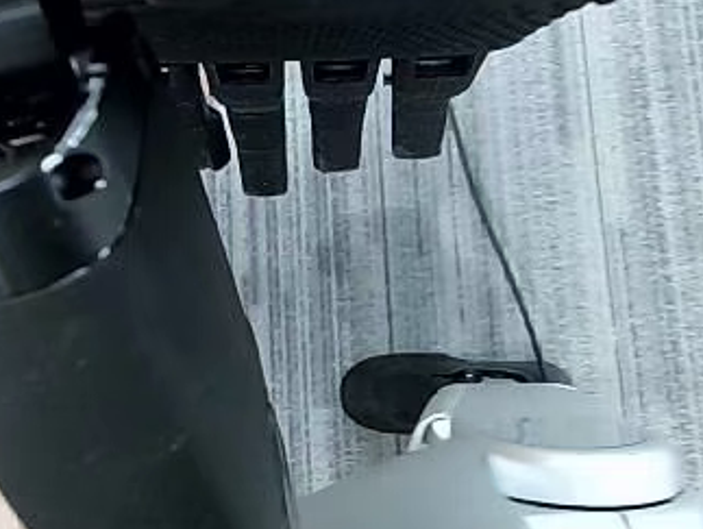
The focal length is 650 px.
Prompt: From this vantage point, how far off is point (397, 432)?
Response: 588 millimetres.

Prompt: From this vantage point, how far off is point (38, 338)?
Response: 55 millimetres.

Prompt: From this vantage point, how far off is point (577, 27)?
Response: 592 millimetres.

Prompt: From this vantage point, how far off is point (255, 358)?
Response: 75 millimetres.

Prompt: From this vantage point, how far off is point (286, 257)?
Response: 614 millimetres.

Prompt: From this vantage point, how far off is point (392, 299)?
Response: 597 millimetres.

